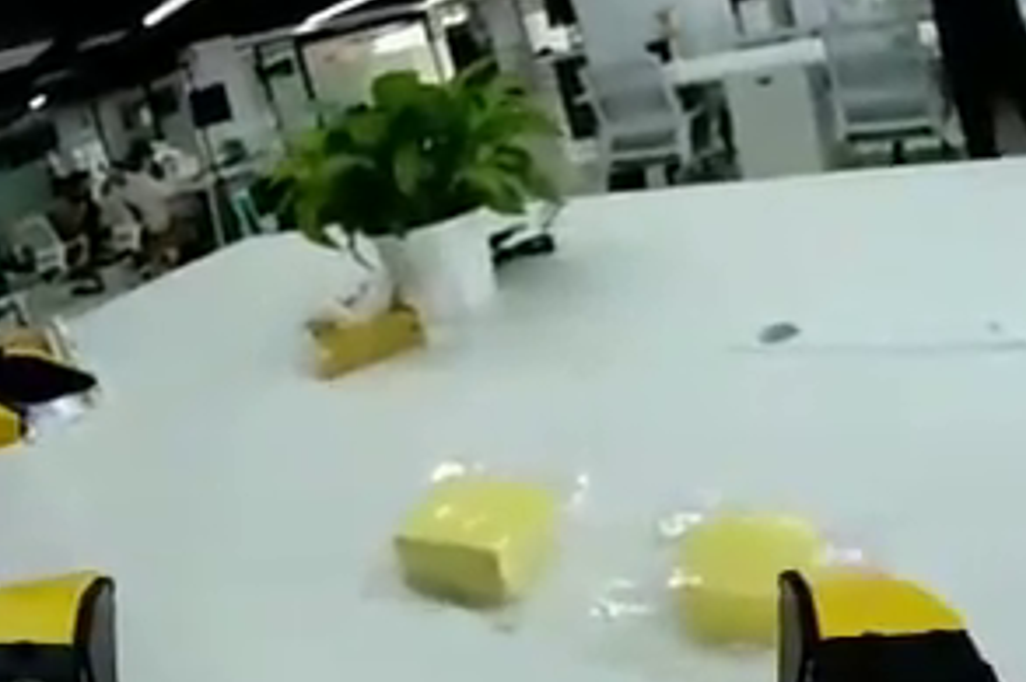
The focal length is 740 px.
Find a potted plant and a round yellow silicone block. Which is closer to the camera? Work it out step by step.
Potted plant: pixel (397, 176), depth ≈ 82.5 cm
Round yellow silicone block: pixel (740, 550), depth ≈ 35.2 cm
Comparison: 35.2 < 82.5
Closer: round yellow silicone block
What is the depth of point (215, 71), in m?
5.514
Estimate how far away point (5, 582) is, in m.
0.564
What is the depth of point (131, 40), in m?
5.497
